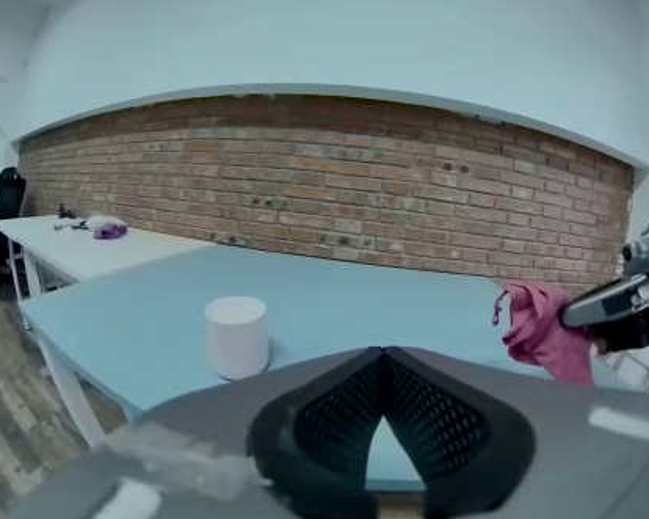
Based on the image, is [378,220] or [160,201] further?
[160,201]

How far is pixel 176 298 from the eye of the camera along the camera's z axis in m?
0.539

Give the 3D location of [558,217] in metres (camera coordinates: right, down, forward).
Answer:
(0.988, -0.154, 0.700)

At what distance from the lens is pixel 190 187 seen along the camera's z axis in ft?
3.443

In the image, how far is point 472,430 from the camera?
0.054 meters

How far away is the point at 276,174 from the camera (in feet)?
3.096

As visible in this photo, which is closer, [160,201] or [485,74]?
[485,74]

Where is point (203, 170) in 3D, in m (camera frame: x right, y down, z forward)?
(-0.570, -0.392, 1.017)

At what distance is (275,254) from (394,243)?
0.483m

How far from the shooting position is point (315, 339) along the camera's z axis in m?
0.440

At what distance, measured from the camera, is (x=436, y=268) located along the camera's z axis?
88.1cm

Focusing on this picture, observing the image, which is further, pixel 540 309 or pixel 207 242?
pixel 207 242

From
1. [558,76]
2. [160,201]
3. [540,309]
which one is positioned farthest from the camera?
[160,201]

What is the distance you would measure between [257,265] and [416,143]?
73.7 centimetres

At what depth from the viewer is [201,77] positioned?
793 mm

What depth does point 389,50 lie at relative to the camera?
0.614 metres

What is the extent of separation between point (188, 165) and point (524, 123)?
145.4cm

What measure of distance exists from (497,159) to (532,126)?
194 millimetres

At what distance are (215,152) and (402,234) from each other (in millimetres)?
890

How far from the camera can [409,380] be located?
0.087 m

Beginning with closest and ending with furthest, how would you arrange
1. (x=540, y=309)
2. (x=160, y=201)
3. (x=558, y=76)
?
1. (x=540, y=309)
2. (x=558, y=76)
3. (x=160, y=201)

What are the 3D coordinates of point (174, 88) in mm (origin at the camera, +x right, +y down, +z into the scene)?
(-695, -712, 831)

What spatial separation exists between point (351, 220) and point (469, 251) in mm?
494
